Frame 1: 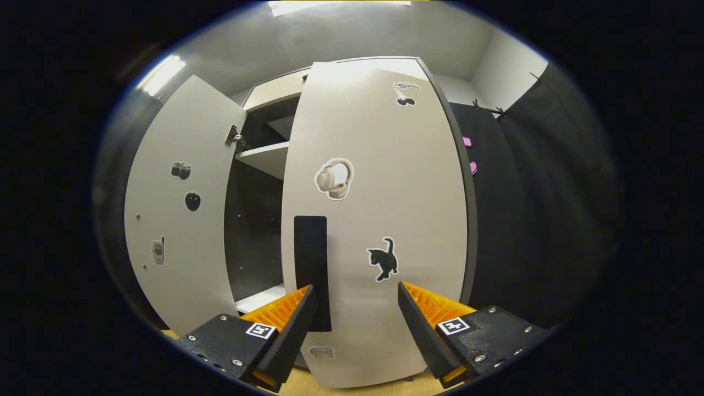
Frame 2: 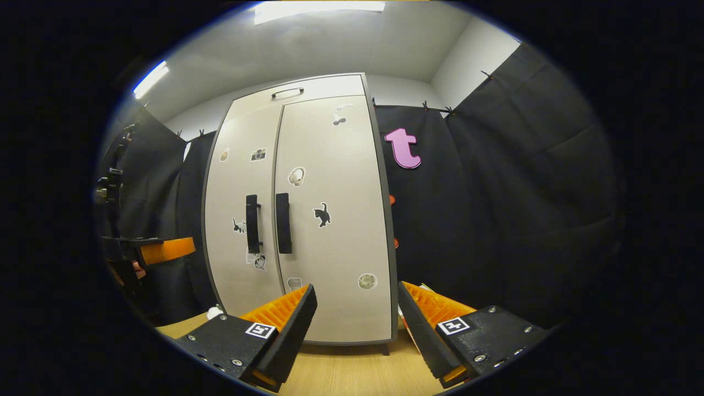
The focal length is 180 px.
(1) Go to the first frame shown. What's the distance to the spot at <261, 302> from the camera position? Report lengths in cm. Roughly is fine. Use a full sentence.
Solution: Seen from the camera, the spot at <261, 302> lies at a depth of 37 cm.
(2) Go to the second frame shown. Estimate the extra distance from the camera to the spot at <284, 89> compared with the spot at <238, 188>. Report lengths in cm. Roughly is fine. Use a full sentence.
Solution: Seen from the camera, the spot at <284, 89> lies further off than the spot at <238, 188> by about 7 cm.
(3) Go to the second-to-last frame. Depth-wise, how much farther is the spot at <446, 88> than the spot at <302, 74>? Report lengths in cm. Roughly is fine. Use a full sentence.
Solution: Depth-wise, the spot at <446, 88> exceeds the spot at <302, 74> by 79 cm.
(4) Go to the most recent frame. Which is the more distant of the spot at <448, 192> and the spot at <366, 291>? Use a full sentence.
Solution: Of the two, the spot at <448, 192> and the spot at <366, 291>, the farther is the spot at <448, 192>.
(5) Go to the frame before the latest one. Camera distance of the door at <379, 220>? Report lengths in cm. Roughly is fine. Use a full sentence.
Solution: The camera is separated from the door at <379, 220> by 23 cm.
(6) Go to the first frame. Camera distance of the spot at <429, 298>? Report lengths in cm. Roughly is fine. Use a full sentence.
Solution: Relative to the camera, the spot at <429, 298> sits at a depth of 11 cm.
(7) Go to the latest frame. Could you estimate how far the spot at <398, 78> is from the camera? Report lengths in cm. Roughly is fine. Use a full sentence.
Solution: The spot at <398, 78> has a depth from the camera of 158 cm.
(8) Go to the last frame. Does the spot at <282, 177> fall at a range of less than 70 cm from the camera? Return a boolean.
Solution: True
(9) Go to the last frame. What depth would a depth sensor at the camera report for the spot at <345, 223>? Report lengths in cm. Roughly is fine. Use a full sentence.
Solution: In camera coordinates, the spot at <345, 223> has a depth of 37 cm.
